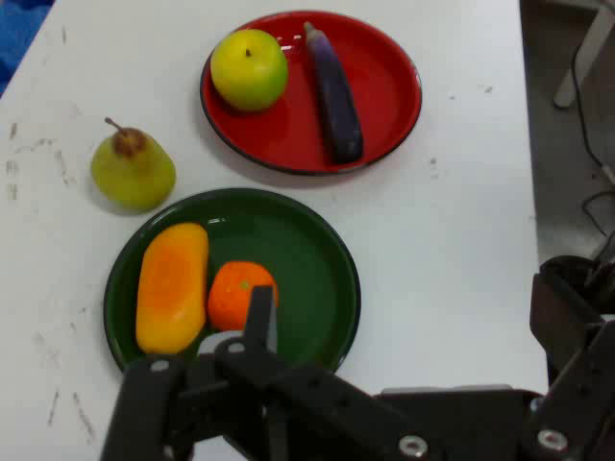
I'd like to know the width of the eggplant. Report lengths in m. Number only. 0.034
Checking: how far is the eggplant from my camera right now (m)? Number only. 0.598
